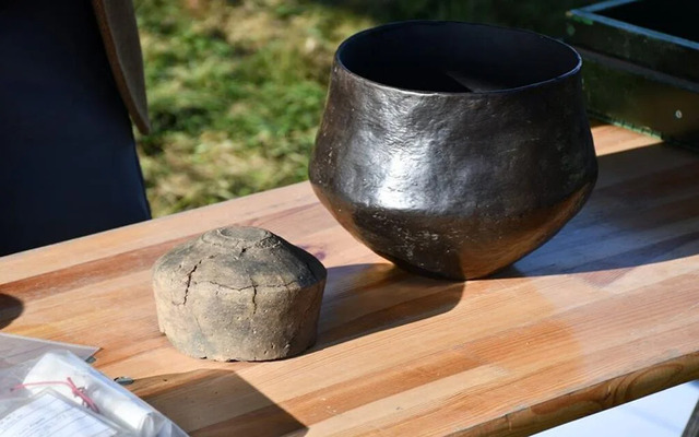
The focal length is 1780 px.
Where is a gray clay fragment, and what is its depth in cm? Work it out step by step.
Position in the image: (238, 296)
Opposite edges: (155, 292), (321, 298)
Span in pixels = √((321 - 155)² + (298 - 292)²) = 166 px
Real span ≈ 12.2 cm
Depth = focal length · real span / span in pixels = 1780 · 12.2 / 166 = 130.8 cm
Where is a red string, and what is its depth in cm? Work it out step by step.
Position in the image: (72, 388)
Opposite edges: (18, 384), (96, 404)
Span in pixels = √((96 - 18)² + (404 - 384)²) = 81 px
Real span ≈ 5.6 cm
Depth = focal length · real span / span in pixels = 1780 · 5.6 / 81 = 123.1 cm
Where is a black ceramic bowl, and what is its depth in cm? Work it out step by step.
Position in the image: (454, 143)
Opposite edges: (317, 143), (592, 145)
Span in pixels = √((592 - 317)² + (145 - 143)²) = 275 px
Real span ≈ 21.2 cm
Depth = focal length · real span / span in pixels = 1780 · 21.2 / 275 = 137.2 cm
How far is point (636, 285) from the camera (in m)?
1.424
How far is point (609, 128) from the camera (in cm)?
176.1
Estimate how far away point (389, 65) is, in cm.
149.3
